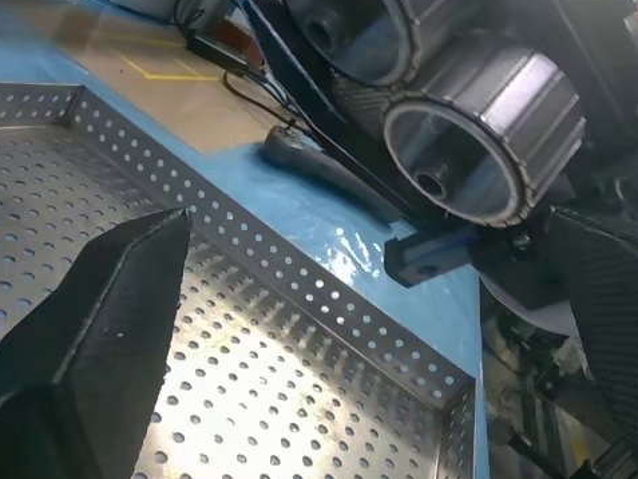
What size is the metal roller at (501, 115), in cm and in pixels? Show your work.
True size: about 3.4 cm
Edge pixels: (424, 192), (553, 64)
Size in pixels = sqrt((553 - 424)^2 + (192 - 64)^2) = 182 px
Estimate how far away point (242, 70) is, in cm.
95.5
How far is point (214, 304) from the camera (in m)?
0.337
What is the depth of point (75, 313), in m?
0.063
